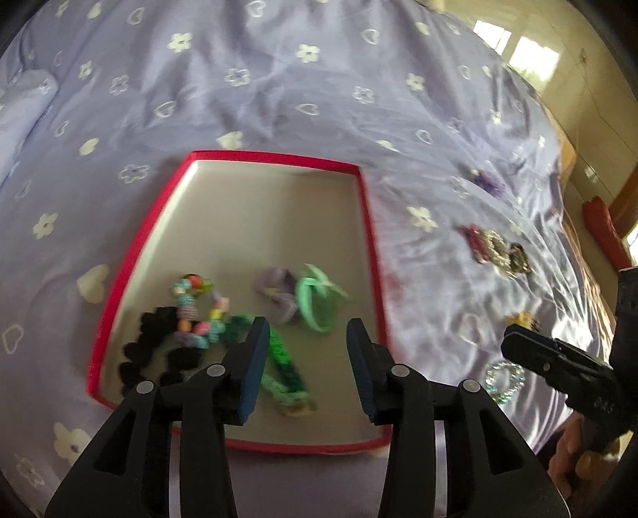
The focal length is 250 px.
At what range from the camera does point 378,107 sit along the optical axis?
1.345 ft

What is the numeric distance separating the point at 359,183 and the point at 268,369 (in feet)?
0.717

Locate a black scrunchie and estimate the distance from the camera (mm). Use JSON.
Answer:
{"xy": [155, 351], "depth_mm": 145}

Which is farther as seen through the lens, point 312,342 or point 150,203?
point 150,203

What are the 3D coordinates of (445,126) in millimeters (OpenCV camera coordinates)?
(325, -319, 450)

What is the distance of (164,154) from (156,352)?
0.259 m

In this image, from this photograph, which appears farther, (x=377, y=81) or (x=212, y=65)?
(x=377, y=81)

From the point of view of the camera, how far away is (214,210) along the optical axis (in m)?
0.244

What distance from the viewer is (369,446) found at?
11.7 centimetres

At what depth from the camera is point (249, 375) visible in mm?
78

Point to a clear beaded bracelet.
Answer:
[504, 379]

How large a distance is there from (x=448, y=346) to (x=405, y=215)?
16.5cm

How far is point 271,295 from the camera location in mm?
186

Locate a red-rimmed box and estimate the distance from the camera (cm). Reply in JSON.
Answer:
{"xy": [368, 239], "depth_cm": 22.3}

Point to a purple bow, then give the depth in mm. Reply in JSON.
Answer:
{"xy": [279, 295], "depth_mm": 183}

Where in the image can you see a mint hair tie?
(315, 303)

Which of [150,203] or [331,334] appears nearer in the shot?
[331,334]

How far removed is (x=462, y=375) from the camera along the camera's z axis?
0.573ft

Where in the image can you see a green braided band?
[285, 367]

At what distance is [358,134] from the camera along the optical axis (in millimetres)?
354

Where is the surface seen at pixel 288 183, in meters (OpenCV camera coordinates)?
(-0.023, -0.092, 0.279)

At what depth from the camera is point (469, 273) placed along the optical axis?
0.256 meters

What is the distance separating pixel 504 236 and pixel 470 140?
0.306 m
